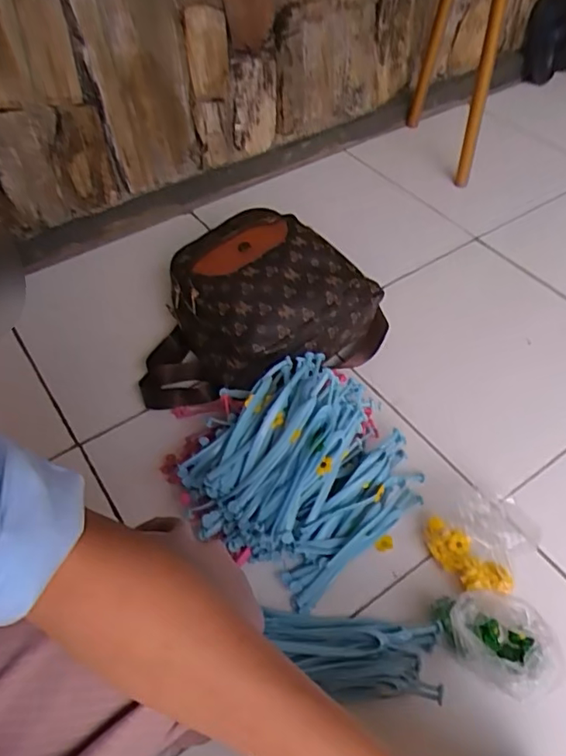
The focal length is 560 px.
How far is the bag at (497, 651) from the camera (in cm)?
57.2
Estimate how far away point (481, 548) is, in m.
0.62
